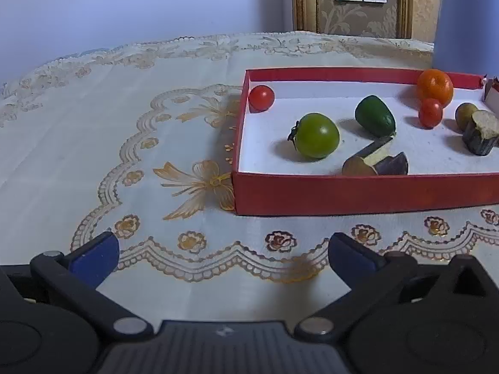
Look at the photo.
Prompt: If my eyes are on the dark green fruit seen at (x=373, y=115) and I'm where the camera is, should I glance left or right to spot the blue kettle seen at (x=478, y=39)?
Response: right

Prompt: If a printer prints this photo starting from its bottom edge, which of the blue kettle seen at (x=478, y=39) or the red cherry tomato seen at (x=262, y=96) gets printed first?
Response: the red cherry tomato

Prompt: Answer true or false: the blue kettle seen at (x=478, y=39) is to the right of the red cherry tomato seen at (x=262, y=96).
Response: true

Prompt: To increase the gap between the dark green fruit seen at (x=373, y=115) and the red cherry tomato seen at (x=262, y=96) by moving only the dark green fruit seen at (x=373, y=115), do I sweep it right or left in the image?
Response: right

